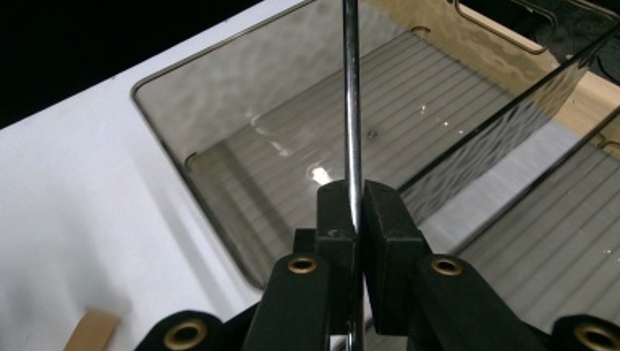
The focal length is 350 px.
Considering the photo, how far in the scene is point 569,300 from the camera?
194 mm

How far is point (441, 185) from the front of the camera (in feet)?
0.638

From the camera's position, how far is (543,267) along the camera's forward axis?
205 millimetres

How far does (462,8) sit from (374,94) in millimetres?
103

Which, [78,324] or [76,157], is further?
[76,157]

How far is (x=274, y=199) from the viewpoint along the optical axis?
0.818 feet

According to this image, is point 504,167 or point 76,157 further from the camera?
point 76,157

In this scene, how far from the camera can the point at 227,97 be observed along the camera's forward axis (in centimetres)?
26.0

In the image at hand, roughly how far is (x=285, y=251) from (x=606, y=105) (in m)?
0.241

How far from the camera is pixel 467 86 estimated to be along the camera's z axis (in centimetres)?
28.8

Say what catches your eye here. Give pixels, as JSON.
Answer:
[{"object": "stick", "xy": [348, 93]}]

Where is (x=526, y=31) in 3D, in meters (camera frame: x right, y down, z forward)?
(0.160, -0.106, 0.256)

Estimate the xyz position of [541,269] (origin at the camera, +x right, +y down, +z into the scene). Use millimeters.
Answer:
(139, 56, 205)

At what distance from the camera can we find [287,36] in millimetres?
256

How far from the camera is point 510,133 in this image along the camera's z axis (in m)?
0.213

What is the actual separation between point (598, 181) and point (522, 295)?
10.3 centimetres

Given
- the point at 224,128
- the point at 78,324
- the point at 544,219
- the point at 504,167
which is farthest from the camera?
the point at 224,128

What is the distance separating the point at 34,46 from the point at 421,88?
356 millimetres
